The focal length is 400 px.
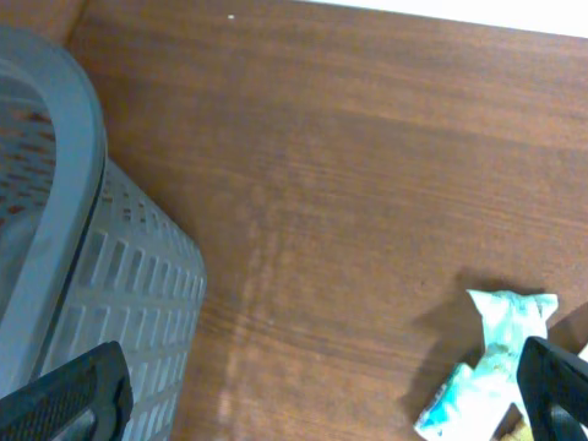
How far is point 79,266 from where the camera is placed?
0.553 ft

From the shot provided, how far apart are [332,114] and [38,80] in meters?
0.332

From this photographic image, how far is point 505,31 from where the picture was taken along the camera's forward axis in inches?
18.17

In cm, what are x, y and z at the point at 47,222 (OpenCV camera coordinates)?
(-9.7, 0.1, 16.4)

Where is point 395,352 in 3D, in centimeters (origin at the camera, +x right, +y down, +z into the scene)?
(10.1, 13.1, 38.7)

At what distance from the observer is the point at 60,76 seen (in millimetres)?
182

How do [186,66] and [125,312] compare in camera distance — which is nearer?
[125,312]

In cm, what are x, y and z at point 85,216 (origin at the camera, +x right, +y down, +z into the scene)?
(-8.3, -0.2, 16.6)

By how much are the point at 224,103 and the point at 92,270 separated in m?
0.336

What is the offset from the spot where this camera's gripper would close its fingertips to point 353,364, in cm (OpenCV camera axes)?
(5.3, 10.9, 29.6)

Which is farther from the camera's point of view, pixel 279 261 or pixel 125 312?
pixel 279 261

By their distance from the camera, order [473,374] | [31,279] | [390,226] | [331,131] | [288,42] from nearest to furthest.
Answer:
[31,279]
[473,374]
[390,226]
[331,131]
[288,42]

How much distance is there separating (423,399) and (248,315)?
0.193m

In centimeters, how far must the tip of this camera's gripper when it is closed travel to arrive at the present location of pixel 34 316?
11.9

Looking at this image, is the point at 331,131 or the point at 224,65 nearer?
the point at 331,131

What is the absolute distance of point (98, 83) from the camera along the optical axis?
533 millimetres

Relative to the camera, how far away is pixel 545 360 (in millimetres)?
81

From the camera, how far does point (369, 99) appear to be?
46.6cm

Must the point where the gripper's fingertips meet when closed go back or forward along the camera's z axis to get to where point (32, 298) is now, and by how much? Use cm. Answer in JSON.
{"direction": "forward", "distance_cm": 6.2}

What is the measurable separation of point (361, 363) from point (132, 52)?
1.578 ft

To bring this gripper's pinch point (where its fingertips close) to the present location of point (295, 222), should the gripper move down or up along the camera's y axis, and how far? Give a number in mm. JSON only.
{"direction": "up", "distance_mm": 32}

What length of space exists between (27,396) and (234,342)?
35.8 cm

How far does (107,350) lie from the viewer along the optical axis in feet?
0.298

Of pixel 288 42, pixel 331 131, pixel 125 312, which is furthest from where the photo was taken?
pixel 288 42

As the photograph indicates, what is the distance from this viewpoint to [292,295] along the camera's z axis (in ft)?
1.373

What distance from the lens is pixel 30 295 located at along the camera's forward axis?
0.157 m

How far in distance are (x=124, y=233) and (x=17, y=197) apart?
25.7 centimetres
